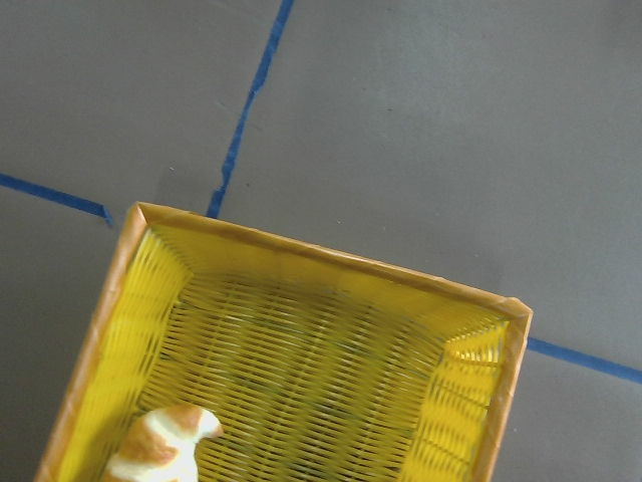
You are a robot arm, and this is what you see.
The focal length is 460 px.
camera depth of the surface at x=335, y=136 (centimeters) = 39.9
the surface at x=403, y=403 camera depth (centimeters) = 36.6
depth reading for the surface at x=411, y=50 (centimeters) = 40.8
